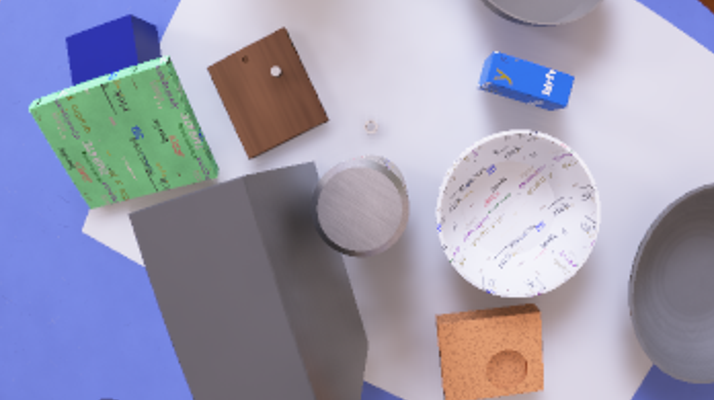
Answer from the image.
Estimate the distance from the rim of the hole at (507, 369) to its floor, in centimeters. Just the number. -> 0.8
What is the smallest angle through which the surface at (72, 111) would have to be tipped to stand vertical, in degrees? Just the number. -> 53
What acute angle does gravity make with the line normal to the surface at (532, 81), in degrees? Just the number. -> 1
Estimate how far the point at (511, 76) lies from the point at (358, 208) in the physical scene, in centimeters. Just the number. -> 15.4
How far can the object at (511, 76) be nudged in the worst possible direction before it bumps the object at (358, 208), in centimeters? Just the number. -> 8.4
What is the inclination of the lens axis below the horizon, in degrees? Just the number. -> 83
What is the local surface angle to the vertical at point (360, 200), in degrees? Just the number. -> 90
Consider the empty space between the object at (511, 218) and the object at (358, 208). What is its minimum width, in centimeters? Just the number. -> 2.1
